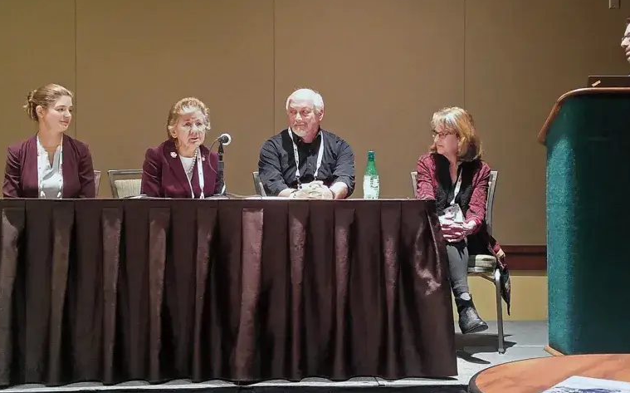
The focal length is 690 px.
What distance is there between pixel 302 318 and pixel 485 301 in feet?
7.86

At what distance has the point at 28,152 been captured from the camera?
9.83 ft

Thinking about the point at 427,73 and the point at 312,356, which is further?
the point at 427,73

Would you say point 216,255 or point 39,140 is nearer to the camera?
point 216,255

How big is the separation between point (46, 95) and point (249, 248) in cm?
116

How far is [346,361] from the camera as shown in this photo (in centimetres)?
254

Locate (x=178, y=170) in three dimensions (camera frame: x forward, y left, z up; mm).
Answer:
(3140, 622, 117)

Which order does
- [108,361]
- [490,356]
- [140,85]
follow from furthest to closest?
[140,85] → [490,356] → [108,361]

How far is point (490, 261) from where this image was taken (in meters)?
3.08

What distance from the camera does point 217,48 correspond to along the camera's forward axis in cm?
480

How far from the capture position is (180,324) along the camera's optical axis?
2.53 m

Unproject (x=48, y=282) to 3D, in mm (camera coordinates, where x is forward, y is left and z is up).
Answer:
(2535, 972, -315)

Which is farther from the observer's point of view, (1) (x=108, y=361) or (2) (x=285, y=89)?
(2) (x=285, y=89)

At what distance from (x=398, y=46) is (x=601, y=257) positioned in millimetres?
2639

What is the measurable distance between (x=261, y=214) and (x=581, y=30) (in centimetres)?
324

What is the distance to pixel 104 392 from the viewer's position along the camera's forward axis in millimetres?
2375

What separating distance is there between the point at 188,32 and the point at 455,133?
7.74 feet

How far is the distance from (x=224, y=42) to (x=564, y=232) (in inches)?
116

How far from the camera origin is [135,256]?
101 inches

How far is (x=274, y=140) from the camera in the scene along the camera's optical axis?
3.44m

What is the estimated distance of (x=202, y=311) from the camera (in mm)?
2509

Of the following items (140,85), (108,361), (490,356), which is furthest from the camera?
(140,85)

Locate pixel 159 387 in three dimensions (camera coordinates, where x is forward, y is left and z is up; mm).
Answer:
(2410, 542, -667)
